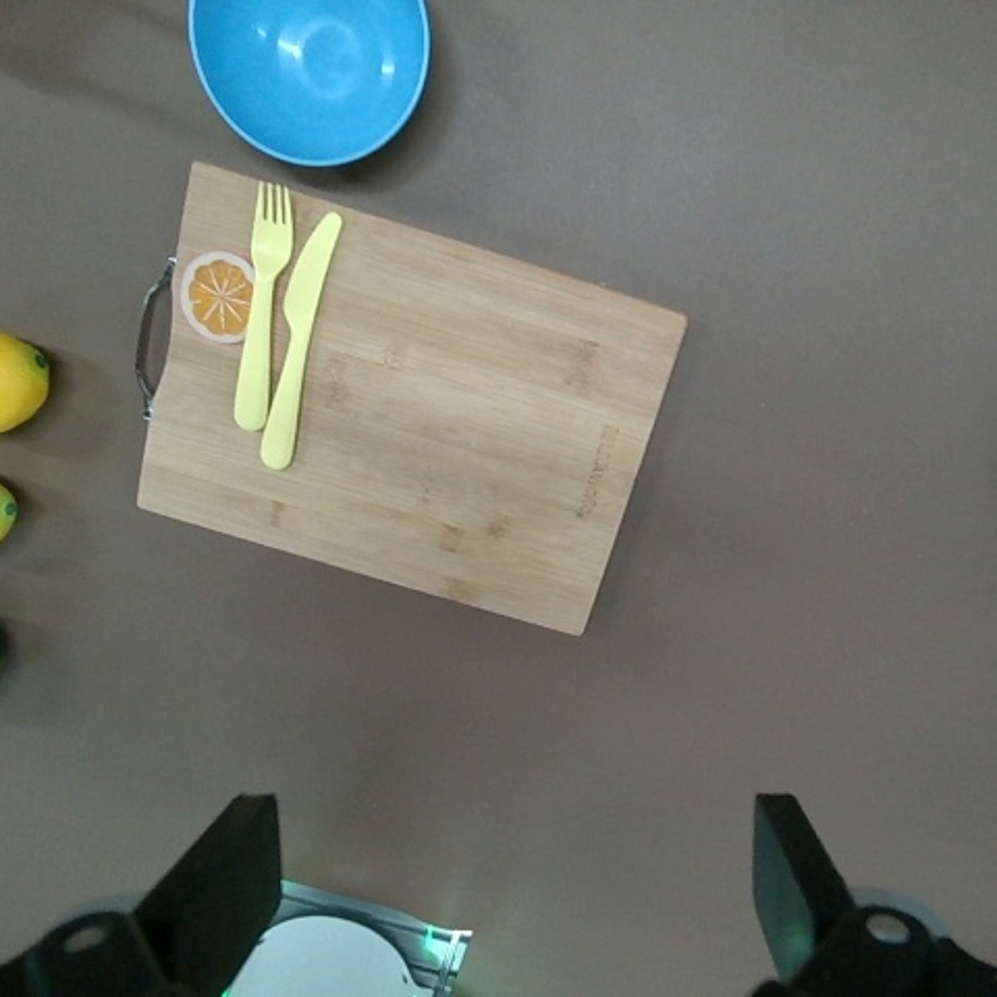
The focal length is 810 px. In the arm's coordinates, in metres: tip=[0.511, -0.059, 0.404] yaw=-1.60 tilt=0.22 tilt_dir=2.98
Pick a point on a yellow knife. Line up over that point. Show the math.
Yellow knife: at (310, 268)
Going straight down, the gripper lands at: (569, 421)
Error right in the picture: about -0.165 m
Error up in the picture: about 0.103 m
Picture right, in the arm's axes = (cos(yaw), sin(yaw)) = (cos(-1.60), sin(-1.60)) = (-0.029, -1.000)
Picture up, in the arm's axes = (-sin(yaw), cos(yaw)) = (1.000, -0.029)
Move = error right * picture right + error up * picture up = -0.165 * (-0.029, -1.000) + 0.103 * (1.000, -0.029) = (0.108, 0.162) m
Goal = tip + move = (0.511, -0.059) + (0.108, 0.162) = (0.619, 0.103) m
Length of the move = sqrt(0.108^2 + 0.162^2) = 0.195 m
Lined up already (within 0.02 m)? 0.195 >= 0.02, so no
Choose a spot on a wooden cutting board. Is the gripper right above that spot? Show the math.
Wooden cutting board: at (487, 389)
Going straight down, the gripper lands at: (569, 421)
Error right in the picture: about -0.055 m
Error up in the picture: about 0.022 m
Picture right, in the arm's axes = (cos(yaw), sin(yaw)) = (cos(-1.60), sin(-1.60)) = (-0.029, -1.000)
Picture up, in the arm's axes = (-sin(yaw), cos(yaw)) = (1.000, -0.029)
Move = error right * picture right + error up * picture up = -0.055 * (-0.029, -1.000) + 0.022 * (1.000, -0.029) = (0.024, 0.054) m
Goal = tip + move = (0.511, -0.059) + (0.024, 0.054) = (0.535, -0.005) m
Length of the move = sqrt(0.024^2 + 0.054^2) = 0.059 m
Lined up (within 0.02 m)? 0.059 >= 0.02, so no
